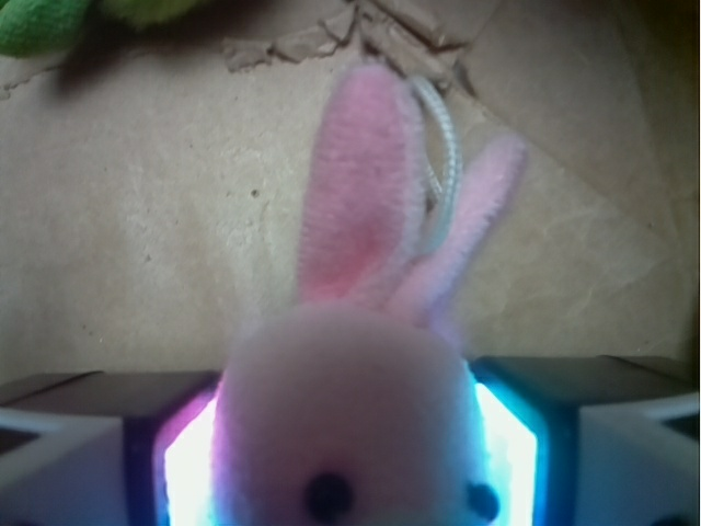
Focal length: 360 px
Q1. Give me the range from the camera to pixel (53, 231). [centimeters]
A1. About 6.3cm.

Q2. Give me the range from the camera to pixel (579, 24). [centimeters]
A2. About 6.4cm.

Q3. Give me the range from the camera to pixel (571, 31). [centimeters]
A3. About 6.4cm.

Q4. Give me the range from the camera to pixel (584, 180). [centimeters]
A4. About 6.5cm.

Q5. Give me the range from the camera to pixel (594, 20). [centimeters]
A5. About 6.4cm.

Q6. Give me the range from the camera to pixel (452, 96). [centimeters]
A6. About 6.3cm.

